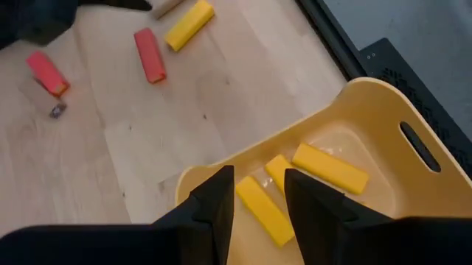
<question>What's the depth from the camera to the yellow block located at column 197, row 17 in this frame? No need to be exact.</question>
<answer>Roughly 31 centimetres</answer>
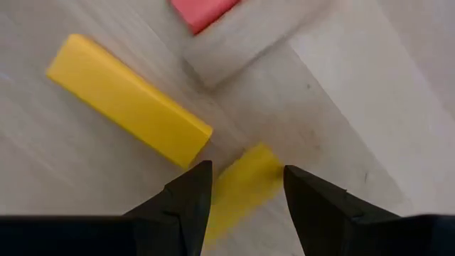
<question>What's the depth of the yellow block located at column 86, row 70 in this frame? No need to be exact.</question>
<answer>Roughly 11 centimetres</answer>
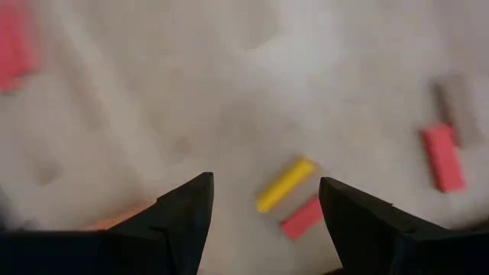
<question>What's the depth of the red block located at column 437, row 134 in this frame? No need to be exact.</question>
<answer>Roughly 26 centimetres</answer>
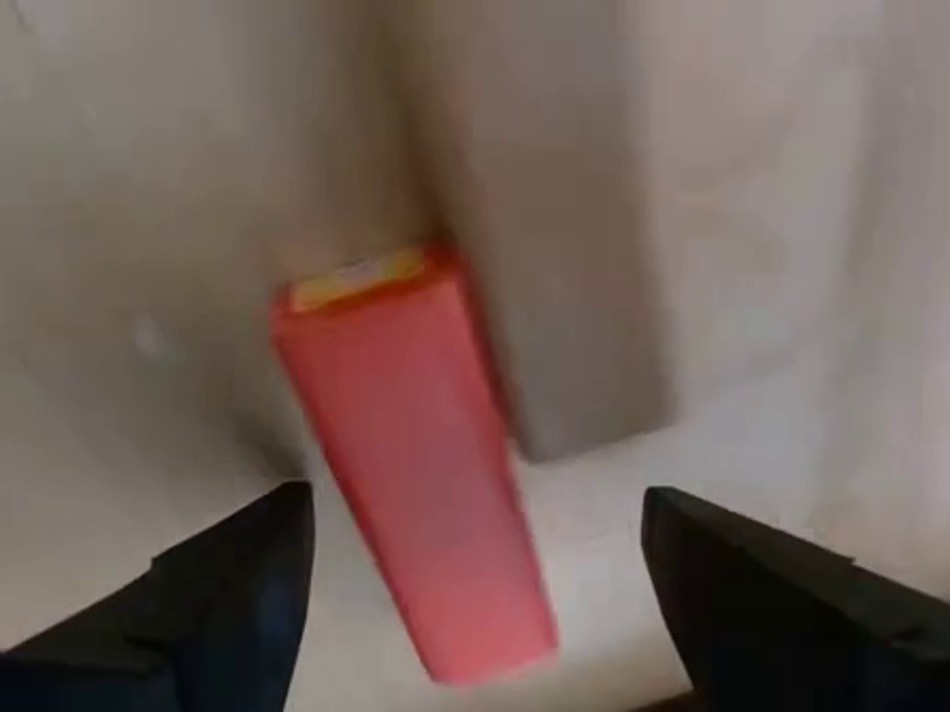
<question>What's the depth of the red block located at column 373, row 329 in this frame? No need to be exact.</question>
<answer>Roughly 9 centimetres</answer>
